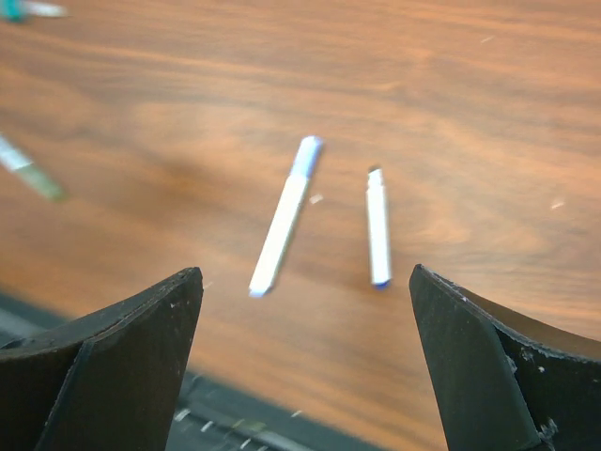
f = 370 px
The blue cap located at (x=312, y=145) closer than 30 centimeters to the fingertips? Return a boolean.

true

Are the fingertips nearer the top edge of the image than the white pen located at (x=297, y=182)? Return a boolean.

False.

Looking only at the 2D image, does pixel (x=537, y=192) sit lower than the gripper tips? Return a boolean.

False.

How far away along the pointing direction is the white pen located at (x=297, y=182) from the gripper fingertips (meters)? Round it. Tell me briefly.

The axial distance from the jaws to the white pen located at (x=297, y=182) is 0.12 meters.

